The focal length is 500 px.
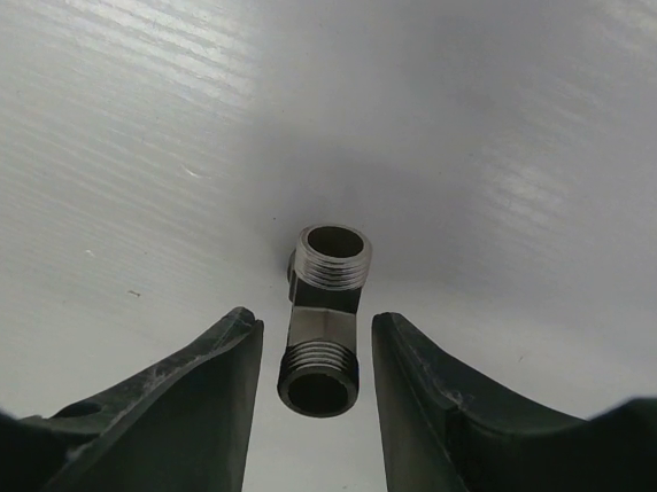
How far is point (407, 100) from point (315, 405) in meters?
0.083

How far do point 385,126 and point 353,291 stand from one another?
1.83 inches

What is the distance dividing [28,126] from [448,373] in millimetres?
135

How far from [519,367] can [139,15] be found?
17.2cm

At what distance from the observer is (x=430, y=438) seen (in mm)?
72

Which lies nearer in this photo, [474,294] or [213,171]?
[213,171]

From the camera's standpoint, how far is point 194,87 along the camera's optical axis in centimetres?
13.4

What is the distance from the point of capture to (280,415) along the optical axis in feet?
0.703

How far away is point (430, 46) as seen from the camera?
0.125 metres

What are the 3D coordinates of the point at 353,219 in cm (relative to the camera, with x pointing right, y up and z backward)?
(0.8, 0.8, -15.5)

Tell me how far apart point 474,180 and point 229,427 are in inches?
3.77

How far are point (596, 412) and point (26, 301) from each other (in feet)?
0.749

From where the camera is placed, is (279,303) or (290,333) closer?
(290,333)

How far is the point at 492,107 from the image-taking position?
0.133 m

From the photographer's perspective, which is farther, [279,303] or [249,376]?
[279,303]

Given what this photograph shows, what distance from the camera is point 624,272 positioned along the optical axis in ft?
0.529

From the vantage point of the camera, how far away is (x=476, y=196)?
0.486 ft

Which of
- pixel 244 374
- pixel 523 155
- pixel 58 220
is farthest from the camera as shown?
pixel 58 220

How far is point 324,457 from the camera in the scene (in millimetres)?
230

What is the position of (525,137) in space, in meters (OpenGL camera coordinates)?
(0.054, 0.030, -0.137)

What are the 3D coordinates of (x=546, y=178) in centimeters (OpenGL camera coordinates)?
(6.3, 2.0, -14.4)

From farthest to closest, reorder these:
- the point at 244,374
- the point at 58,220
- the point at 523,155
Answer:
1. the point at 58,220
2. the point at 523,155
3. the point at 244,374

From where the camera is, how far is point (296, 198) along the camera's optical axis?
0.498 ft
